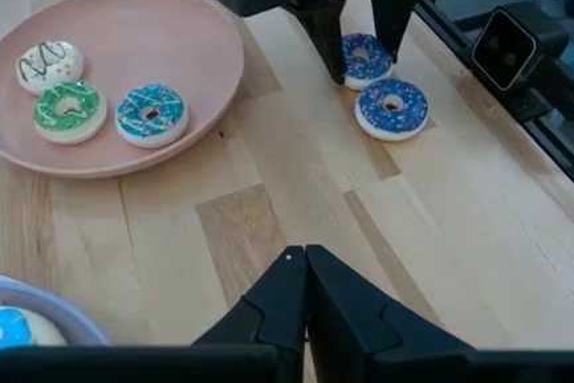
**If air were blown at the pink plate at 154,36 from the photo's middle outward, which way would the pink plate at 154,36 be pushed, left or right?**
Left.

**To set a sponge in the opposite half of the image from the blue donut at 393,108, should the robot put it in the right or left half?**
Left.

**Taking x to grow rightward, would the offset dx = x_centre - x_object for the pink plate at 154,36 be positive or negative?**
Positive.

